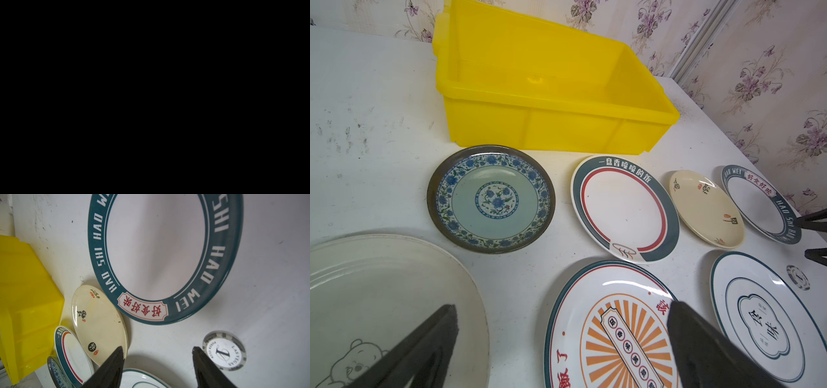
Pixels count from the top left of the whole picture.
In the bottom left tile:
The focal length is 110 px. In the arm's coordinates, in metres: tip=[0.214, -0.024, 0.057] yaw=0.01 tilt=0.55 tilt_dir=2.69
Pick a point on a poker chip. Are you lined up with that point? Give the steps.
Poker chip: pixel (224, 350)
Spot straight below the gripper: (175, 324)
Gap right in the picture: about 0.055 m
Gap up in the picture: about -0.015 m
Picture right, in the arm's axes = (cos(yaw), sin(yaw)) = (cos(0.01), sin(0.01)) = (1.000, 0.010)
Picture up, in the arm's axes = (-sin(yaw), cos(yaw)) = (-0.010, 1.000)
Move = gap right * picture right + gap up * picture up = 0.055 * (1.000, 0.010) + (-0.015) * (-0.010, 1.000) = (0.055, -0.014) m
Goal = tip + move = (0.214, -0.024) + (0.055, -0.014) = (0.269, -0.038) m
Length of the move = sqrt(0.055^2 + (-0.014)^2) = 0.057 m
Lined up (within 0.02 m)? 0.057 >= 0.02, so no
